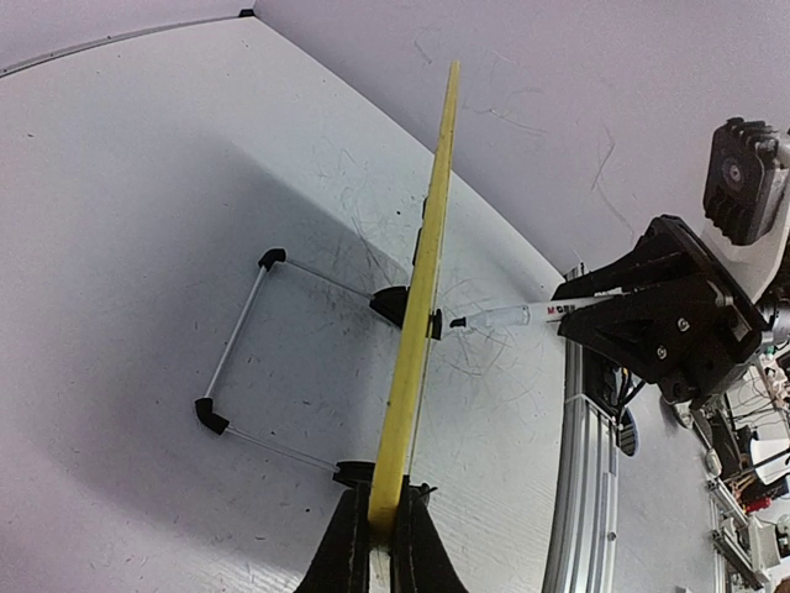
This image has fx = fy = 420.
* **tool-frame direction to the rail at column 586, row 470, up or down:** down
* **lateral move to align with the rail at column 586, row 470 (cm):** 23 right
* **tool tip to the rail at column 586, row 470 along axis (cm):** 22
